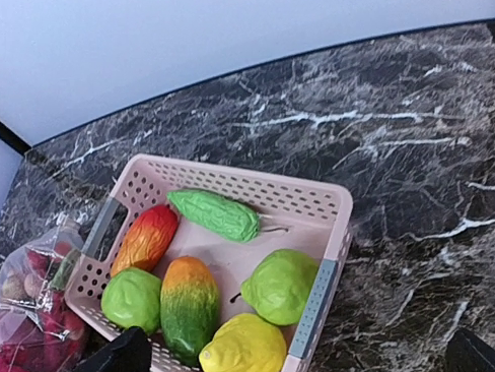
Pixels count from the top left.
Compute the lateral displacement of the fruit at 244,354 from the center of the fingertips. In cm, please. left 4.5 centimetres
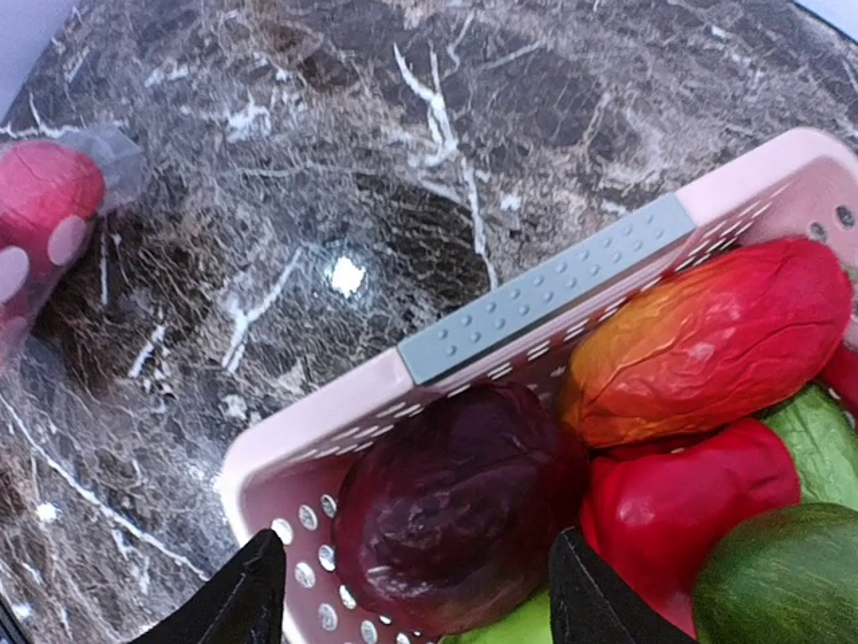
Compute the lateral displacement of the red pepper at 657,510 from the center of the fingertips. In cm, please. right 6.4 centimetres
